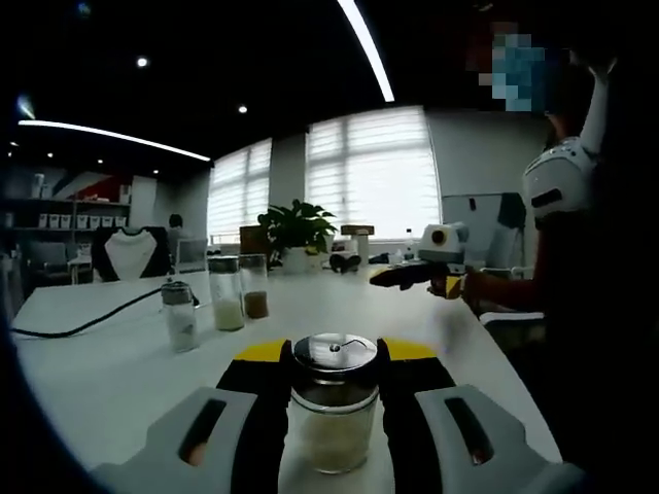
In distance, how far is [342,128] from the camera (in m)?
2.68

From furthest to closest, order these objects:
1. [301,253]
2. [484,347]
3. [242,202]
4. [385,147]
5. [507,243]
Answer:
1. [242,202]
2. [385,147]
3. [507,243]
4. [301,253]
5. [484,347]

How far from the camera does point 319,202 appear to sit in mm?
2811

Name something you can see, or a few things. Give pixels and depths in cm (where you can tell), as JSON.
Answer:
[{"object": "table", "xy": [112, 360]}, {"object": "seasoning bottle", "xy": [333, 401], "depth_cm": 7.8}]

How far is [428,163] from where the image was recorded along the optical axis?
2249 millimetres

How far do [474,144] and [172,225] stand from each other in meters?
3.86

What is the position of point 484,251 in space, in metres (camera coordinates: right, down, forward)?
(1.444, 0.067, 1.763)

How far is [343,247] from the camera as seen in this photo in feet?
6.76

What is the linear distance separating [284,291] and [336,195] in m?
2.23

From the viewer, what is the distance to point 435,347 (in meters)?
0.25

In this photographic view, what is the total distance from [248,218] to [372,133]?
228.6cm

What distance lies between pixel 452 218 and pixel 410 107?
1.59 m

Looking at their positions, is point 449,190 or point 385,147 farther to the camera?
point 385,147

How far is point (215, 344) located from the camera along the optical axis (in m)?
0.26

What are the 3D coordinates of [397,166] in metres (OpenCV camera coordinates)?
(0.732, -0.938, 2.400)

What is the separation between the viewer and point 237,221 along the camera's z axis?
11.226ft

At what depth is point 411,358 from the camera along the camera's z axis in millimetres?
79

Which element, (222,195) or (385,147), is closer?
(385,147)
